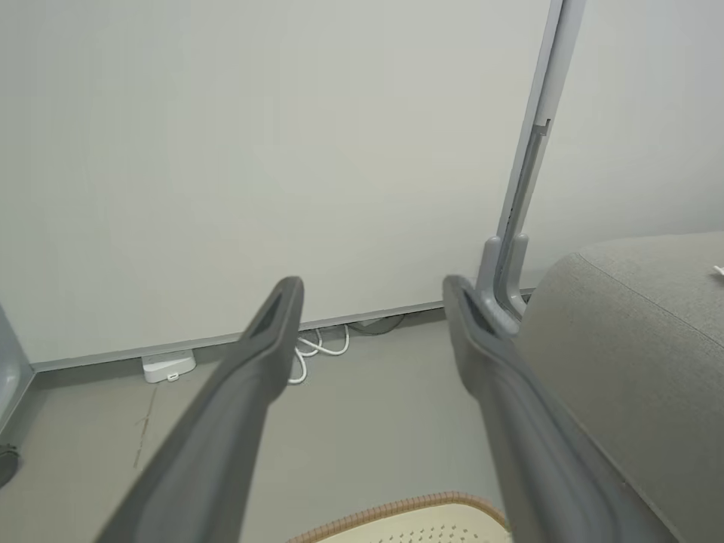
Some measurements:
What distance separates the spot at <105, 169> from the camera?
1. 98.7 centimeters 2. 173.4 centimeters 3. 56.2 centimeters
3
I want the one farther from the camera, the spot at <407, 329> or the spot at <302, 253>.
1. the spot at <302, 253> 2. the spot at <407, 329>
2
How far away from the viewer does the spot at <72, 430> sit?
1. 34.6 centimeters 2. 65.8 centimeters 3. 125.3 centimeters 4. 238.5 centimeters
2
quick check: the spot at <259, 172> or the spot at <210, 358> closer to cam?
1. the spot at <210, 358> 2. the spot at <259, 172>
2
